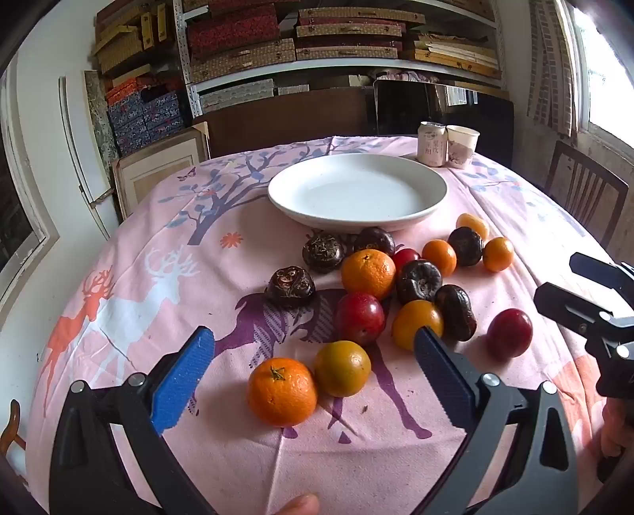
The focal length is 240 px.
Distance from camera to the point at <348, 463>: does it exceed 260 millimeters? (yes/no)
No
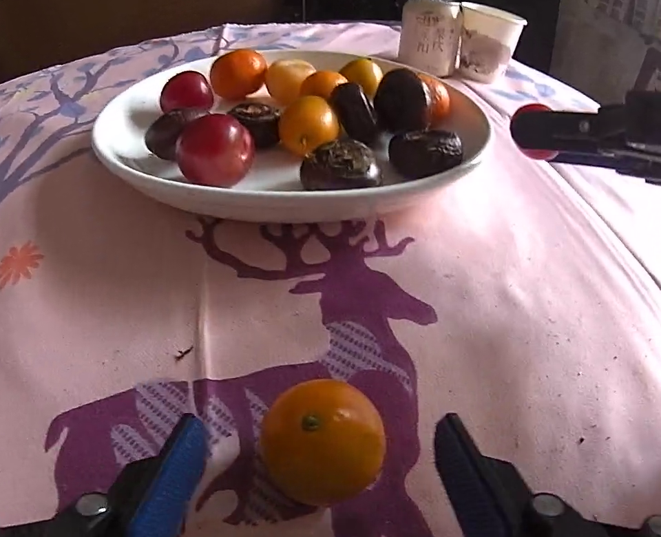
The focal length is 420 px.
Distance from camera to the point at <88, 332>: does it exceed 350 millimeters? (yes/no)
No
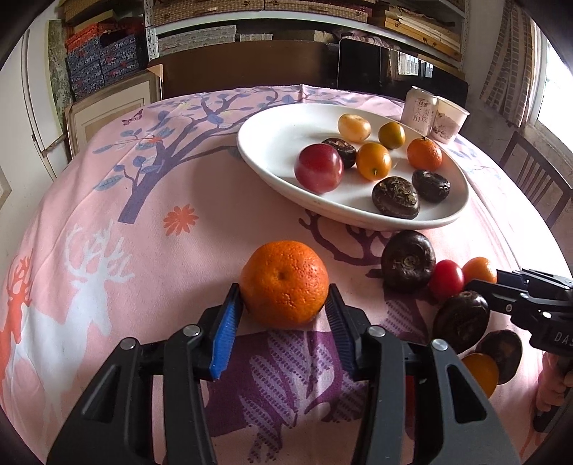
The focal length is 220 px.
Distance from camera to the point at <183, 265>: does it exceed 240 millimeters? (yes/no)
No
